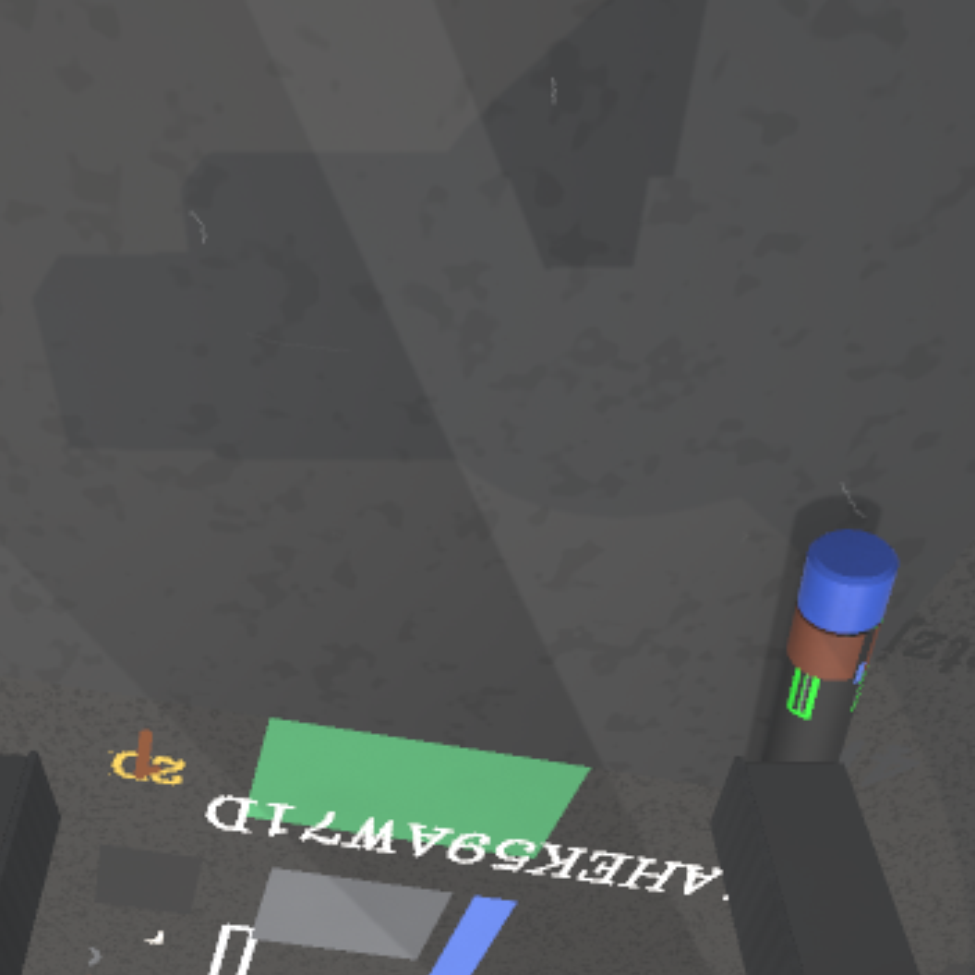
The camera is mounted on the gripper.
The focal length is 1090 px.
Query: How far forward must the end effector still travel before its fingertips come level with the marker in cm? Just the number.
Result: 5.7
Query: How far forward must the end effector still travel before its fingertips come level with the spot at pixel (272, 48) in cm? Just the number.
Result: 7.1
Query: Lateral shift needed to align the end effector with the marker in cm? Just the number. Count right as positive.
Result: 7.9
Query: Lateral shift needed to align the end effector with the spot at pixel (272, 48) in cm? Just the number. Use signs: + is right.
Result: -1.5
